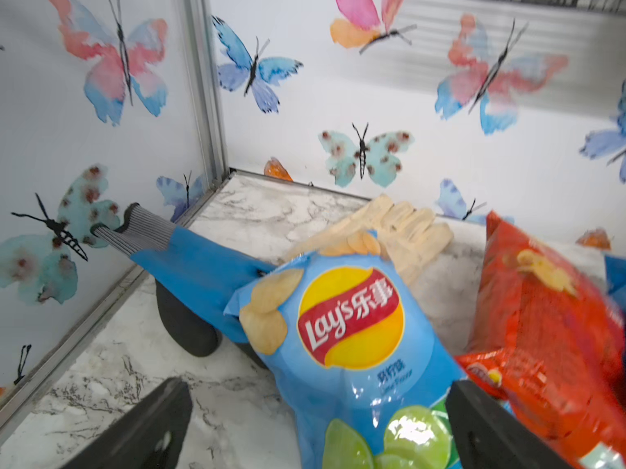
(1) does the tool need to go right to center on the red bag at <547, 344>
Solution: Yes
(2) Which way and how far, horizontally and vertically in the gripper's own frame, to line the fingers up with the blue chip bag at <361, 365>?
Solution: 1.1 inches to the right; 2.3 inches down
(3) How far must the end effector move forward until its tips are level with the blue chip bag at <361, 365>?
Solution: Around 2.3 inches
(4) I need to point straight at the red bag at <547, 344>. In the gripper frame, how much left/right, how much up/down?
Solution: 6.5 inches to the right; 2.6 inches down
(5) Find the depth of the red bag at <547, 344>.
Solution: Around 7.7 inches
